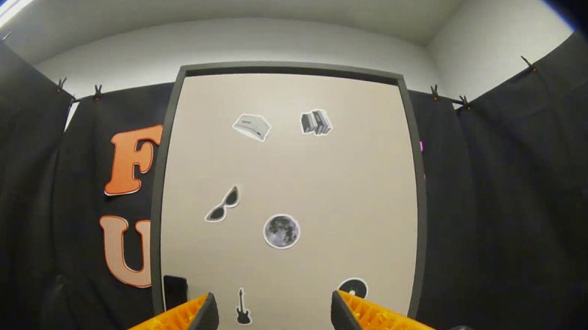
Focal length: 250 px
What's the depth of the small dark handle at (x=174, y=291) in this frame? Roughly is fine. 24 cm
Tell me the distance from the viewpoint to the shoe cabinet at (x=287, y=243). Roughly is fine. 28 cm
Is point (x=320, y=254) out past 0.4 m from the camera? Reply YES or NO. NO
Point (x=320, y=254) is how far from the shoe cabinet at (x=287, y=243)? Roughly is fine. 4 cm
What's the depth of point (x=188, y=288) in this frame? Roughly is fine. 25 cm
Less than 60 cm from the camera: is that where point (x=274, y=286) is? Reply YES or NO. YES
